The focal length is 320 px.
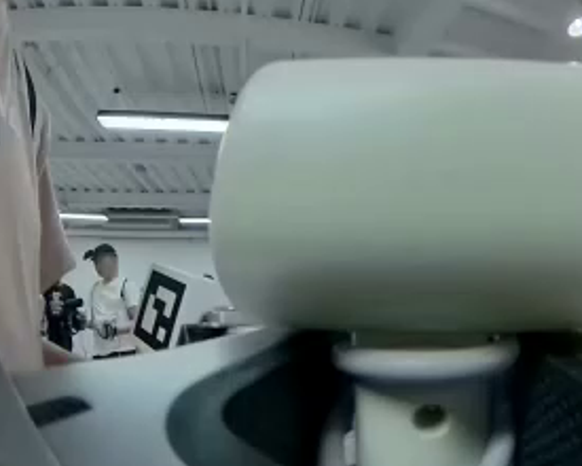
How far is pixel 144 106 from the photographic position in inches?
109.70

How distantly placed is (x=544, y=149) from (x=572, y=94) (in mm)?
17

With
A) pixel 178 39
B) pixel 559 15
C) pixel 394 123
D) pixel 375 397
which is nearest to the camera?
pixel 394 123

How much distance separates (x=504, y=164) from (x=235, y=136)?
0.204 ft

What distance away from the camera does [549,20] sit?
420.1cm

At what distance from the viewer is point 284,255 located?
0.07 metres

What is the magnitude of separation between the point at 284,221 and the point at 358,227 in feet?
0.05

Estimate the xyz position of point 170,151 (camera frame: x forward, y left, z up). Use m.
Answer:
(3.928, 1.464, 0.902)

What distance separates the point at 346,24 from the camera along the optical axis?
189.4cm

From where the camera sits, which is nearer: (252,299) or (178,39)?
(252,299)

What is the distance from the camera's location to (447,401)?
0.08m

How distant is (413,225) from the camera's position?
61 millimetres

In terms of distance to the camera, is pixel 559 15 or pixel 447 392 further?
pixel 559 15

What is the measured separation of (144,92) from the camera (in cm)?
272.6

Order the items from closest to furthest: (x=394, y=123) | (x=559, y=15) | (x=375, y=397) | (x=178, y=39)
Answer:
(x=394, y=123) → (x=375, y=397) → (x=178, y=39) → (x=559, y=15)

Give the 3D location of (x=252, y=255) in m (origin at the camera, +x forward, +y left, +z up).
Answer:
(0.079, 0.009, -0.005)

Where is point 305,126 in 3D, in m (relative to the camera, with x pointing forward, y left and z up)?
(0.068, -0.002, 0.023)

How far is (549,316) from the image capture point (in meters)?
0.06

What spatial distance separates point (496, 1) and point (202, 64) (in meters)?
5.74

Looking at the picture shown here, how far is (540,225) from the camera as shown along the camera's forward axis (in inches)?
1.99

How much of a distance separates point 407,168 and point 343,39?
2.23 meters

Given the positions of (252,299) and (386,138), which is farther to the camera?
(252,299)

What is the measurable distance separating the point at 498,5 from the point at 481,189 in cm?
716.9
